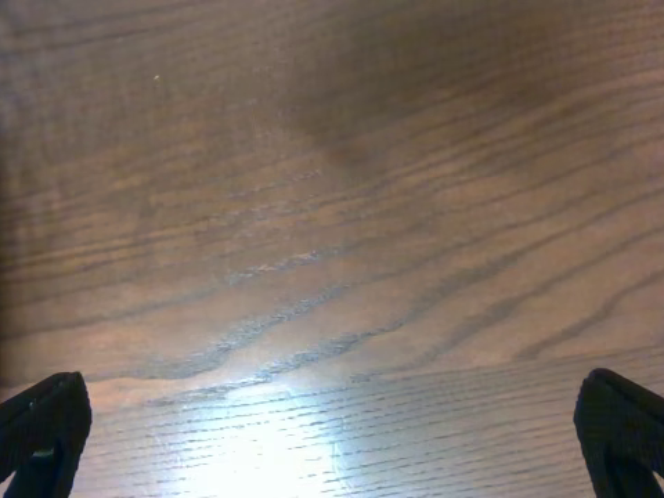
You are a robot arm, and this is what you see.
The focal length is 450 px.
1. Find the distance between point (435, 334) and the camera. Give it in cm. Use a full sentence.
The range from the camera to point (435, 334) is 21.5 centimetres.
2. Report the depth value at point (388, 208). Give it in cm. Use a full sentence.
The distance from the camera to point (388, 208) is 21.7 centimetres.
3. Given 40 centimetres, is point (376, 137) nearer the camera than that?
Yes
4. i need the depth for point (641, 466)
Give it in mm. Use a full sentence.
The depth of point (641, 466) is 77 millimetres.
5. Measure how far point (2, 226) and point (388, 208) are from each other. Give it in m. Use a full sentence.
From point (2, 226) to point (388, 208) it is 0.208 metres.
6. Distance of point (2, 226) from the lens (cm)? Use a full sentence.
The estimated depth of point (2, 226) from the camera is 24.4 centimetres.
